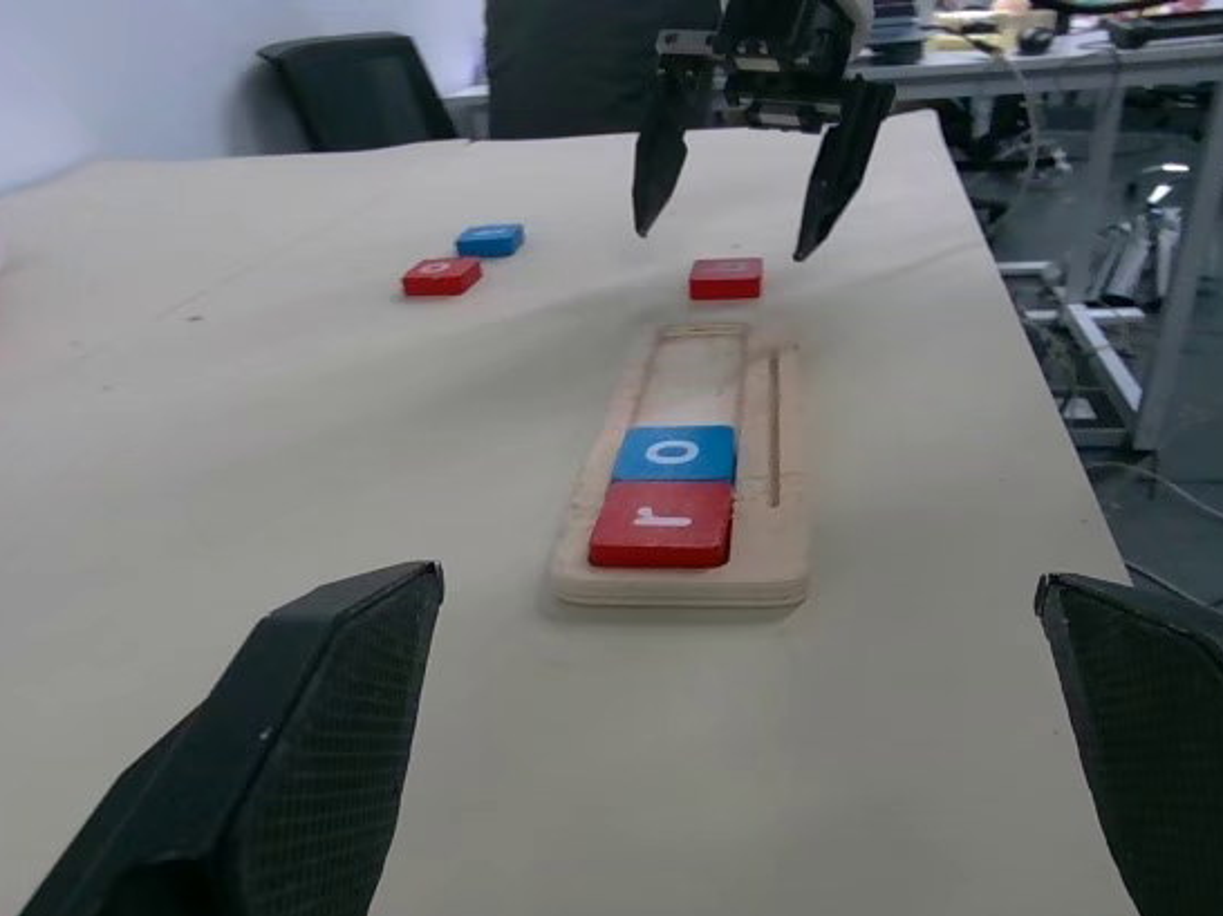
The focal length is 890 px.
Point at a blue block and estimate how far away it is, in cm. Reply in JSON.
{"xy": [659, 453], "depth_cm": 23.7}
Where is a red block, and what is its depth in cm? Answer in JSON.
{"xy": [655, 525], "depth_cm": 20.9}
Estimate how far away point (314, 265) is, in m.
0.460
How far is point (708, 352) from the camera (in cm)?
30.8
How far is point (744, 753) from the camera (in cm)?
16.1
